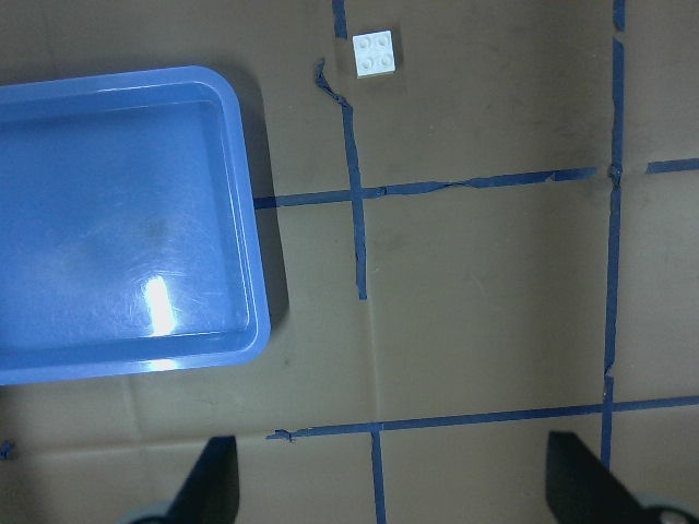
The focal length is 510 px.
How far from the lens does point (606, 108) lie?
17.53 inches

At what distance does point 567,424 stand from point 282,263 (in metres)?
0.331

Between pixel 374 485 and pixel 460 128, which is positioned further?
pixel 374 485

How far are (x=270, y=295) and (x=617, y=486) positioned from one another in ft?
1.305

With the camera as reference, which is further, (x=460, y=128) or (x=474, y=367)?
(x=474, y=367)

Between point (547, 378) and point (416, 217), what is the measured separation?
0.210 metres

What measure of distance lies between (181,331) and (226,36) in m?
0.274

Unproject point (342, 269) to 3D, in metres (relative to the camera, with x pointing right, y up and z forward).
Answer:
(-0.009, -0.007, 0.480)

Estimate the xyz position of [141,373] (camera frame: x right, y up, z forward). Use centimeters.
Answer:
(-21.0, -11.2, 50.7)

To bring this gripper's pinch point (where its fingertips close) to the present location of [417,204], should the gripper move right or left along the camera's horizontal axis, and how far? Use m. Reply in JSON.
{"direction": "right", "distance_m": 0.049}

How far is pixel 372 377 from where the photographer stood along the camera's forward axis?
0.506 m

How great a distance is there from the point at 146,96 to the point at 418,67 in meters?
0.233

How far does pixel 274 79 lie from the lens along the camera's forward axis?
0.441 m

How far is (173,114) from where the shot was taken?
17.61 inches

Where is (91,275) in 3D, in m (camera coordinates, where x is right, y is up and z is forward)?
(-0.248, -0.013, 0.483)

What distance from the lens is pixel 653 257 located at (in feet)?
1.562

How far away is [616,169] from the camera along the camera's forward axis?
45.7 cm

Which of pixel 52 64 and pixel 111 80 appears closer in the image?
pixel 111 80

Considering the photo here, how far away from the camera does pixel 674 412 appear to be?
20.20 inches

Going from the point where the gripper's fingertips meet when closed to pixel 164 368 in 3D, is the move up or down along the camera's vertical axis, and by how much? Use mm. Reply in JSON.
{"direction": "down", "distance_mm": 42}

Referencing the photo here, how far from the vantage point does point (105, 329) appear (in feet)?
1.626

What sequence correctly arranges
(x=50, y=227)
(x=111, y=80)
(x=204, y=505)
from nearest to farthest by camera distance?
(x=204, y=505) < (x=111, y=80) < (x=50, y=227)

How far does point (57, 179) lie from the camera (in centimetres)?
46.1

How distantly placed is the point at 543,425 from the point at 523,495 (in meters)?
0.084

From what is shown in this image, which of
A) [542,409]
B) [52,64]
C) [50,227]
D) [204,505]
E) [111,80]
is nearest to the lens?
[204,505]

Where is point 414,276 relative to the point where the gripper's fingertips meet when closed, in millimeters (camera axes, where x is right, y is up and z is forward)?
(48, 44, 321)

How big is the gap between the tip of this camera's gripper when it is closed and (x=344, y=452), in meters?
0.392
